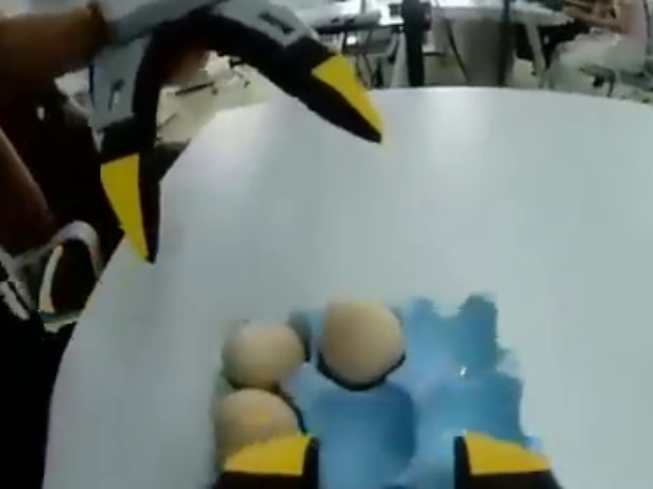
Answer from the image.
How far does pixel (572, 394) lie from the point of view of this shot in cm? Reply in plain English.
About 15.2 cm from the camera.
I need to know which of the blue tray located at (426, 394) and pixel (599, 252) is farther from the camera. Reply in plain English.
Pixel (599, 252) is the more distant one.
Need the closer of pixel (520, 373) and pixel (335, 190) to the camera. Reply in plain English.
Closer: pixel (520, 373)
How far does the camera sit from pixel (194, 321) in cm? Reply in plain English.
It's roughly 24.1 cm from the lens.
whats closer to the camera pixel (389, 277) or pixel (410, 201)
Reply in plain English.
Pixel (389, 277) is closest.
I need the actual distance from pixel (599, 252) to the blue tray located at (426, 394), not the on-screen one. Measure in cm. Reply in plain English.
The distance is about 18.6 cm.
